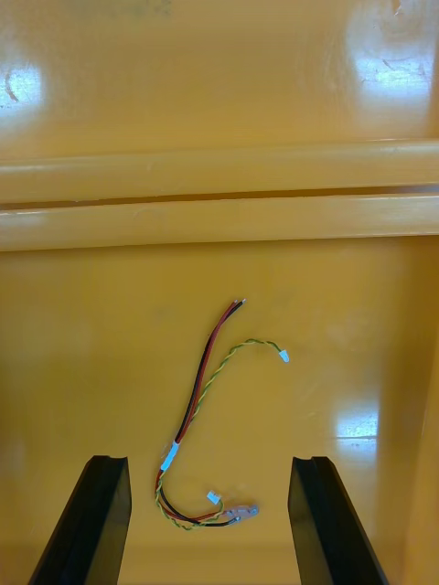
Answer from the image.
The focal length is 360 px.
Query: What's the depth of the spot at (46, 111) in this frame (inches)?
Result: Maybe 7.0 in.
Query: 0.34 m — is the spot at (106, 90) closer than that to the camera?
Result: Yes.
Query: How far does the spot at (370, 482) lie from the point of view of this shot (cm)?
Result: Its depth is about 24.1 cm.
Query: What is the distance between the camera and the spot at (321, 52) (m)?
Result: Its depth is about 0.168 m.
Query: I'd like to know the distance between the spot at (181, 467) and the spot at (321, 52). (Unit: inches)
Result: ~9.9 in
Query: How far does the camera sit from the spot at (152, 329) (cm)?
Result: Close to 21.0 cm.
